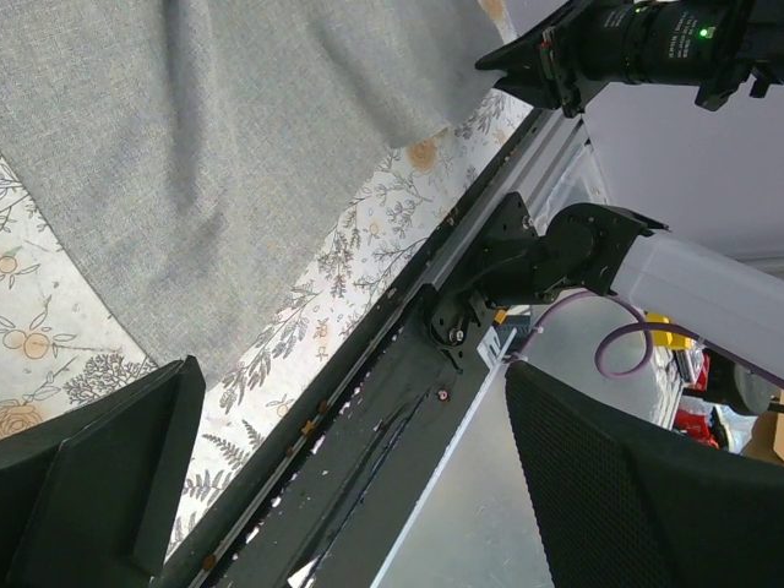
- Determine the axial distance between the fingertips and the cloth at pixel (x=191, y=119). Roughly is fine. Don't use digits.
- Twenty-one centimetres.
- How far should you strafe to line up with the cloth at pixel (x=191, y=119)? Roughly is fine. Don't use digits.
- Ten centimetres left.
